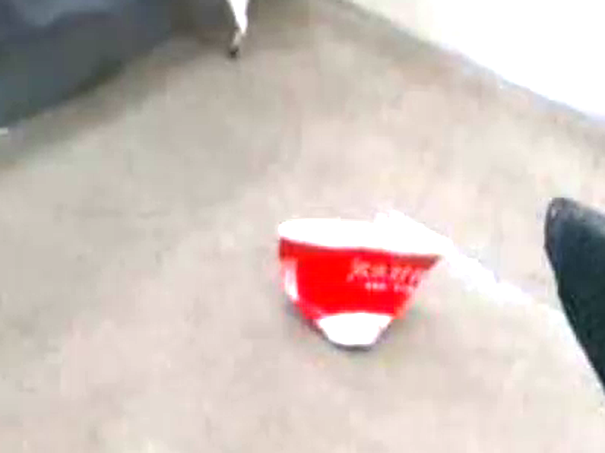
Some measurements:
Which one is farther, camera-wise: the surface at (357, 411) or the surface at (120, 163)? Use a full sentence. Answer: Comparing the surface at (120, 163) and the surface at (357, 411), the more distant object is the surface at (120, 163).
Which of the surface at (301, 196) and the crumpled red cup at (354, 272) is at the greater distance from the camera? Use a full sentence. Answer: Of the surface at (301, 196) and the crumpled red cup at (354, 272), the one farther from the camera is the surface at (301, 196).
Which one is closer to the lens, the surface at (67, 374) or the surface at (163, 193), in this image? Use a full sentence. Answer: Between the surface at (67, 374) and the surface at (163, 193), the one closer to the camera is the surface at (67, 374).
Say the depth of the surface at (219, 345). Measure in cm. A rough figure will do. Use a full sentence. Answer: The range from the camera to the surface at (219, 345) is 69 centimetres.
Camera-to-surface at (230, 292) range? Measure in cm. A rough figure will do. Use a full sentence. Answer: From the lens, the surface at (230, 292) is about 74 centimetres away.
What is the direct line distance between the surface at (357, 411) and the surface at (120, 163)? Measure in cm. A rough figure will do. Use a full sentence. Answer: The distance of the surface at (357, 411) from the surface at (120, 163) is about 37 centimetres.
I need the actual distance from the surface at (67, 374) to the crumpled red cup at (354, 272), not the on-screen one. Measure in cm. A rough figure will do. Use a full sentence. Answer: The distance of the surface at (67, 374) from the crumpled red cup at (354, 272) is about 27 centimetres.
